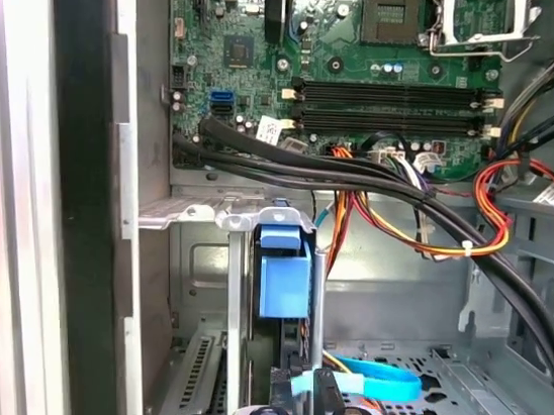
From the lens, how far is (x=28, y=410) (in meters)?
0.342

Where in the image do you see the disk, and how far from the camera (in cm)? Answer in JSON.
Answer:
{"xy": [283, 276], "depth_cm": 16.9}

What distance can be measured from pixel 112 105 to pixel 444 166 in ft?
0.814

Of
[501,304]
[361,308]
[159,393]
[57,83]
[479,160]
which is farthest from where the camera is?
[361,308]

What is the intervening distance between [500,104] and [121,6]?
0.842 ft

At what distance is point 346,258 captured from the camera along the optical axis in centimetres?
33.1

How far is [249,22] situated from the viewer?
11.47 inches

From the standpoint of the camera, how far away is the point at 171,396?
0.233m

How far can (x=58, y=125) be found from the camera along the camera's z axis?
0.472 ft

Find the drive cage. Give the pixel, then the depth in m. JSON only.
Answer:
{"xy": [197, 213], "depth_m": 0.165}

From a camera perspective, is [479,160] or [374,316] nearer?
[479,160]

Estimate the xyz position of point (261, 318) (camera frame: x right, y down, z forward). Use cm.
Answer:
(-0.7, 4.9, 17.4)

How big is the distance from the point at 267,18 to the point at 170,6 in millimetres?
99

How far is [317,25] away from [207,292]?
22.2 centimetres

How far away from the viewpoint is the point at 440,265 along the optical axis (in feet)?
1.098

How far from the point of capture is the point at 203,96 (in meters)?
0.296

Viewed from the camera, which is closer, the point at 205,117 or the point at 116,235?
the point at 116,235

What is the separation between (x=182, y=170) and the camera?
0.306m

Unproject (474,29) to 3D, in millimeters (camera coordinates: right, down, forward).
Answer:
(146, -131, 296)
